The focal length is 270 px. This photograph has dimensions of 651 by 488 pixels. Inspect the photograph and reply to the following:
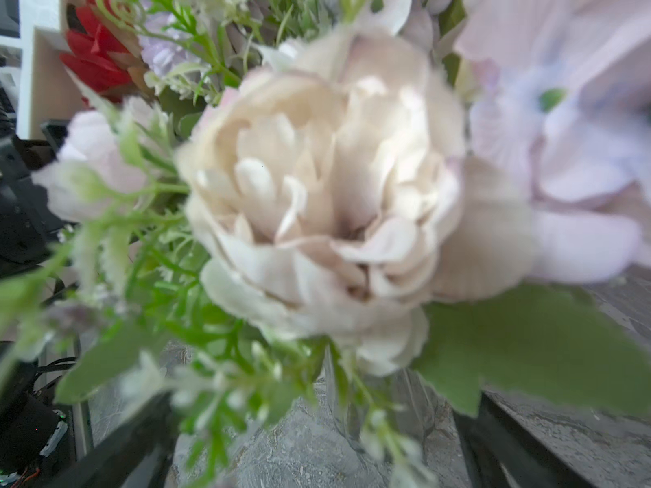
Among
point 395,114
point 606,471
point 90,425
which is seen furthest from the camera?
point 90,425

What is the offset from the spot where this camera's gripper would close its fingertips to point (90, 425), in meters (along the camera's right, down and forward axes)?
(-0.298, 0.163, 0.243)

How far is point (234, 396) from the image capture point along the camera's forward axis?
0.205 feet

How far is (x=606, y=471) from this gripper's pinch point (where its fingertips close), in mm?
270

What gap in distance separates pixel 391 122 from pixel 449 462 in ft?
0.954

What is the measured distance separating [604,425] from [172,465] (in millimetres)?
334

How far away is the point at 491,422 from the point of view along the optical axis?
0.234 ft

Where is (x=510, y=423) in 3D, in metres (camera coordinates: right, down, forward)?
(0.046, 0.042, 0.070)

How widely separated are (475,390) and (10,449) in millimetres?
452

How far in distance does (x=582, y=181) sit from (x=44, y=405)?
481 millimetres

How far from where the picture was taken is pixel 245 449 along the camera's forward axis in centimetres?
28.5

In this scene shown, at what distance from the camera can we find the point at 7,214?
0.534 ft

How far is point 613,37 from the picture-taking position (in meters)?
0.052

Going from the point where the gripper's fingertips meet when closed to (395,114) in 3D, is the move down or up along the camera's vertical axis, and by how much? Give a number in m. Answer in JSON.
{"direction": "up", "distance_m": 0.072}

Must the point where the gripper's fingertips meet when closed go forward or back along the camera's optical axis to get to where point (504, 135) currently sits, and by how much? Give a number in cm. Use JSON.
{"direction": "back", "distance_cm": 3.7}

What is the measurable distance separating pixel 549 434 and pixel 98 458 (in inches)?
12.68

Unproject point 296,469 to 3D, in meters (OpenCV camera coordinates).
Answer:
(-0.028, 0.200, 0.261)

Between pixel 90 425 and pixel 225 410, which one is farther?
pixel 90 425

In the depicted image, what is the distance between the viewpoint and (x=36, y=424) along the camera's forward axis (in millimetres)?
294

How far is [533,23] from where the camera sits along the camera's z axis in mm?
55

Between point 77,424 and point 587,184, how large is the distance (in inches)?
19.82

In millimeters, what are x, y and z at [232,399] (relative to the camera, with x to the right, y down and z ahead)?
(-21, 33, 63)

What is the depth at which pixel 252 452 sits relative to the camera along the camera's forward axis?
0.922 feet

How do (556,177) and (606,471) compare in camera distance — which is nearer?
(556,177)

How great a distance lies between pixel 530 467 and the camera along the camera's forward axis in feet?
0.193

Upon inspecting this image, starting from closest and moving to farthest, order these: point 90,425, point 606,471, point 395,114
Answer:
point 395,114 < point 606,471 < point 90,425

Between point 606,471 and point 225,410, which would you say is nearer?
point 225,410
